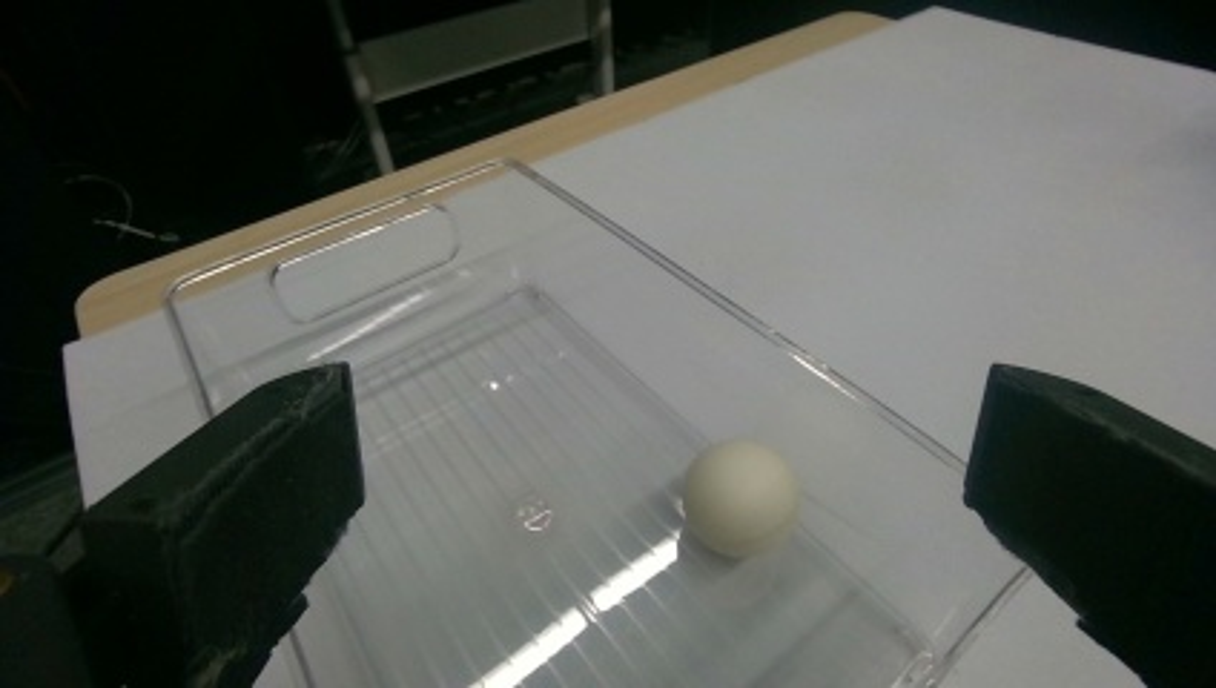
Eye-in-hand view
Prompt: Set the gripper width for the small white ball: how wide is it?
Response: 4.0cm

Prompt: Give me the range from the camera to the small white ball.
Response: 21.0cm

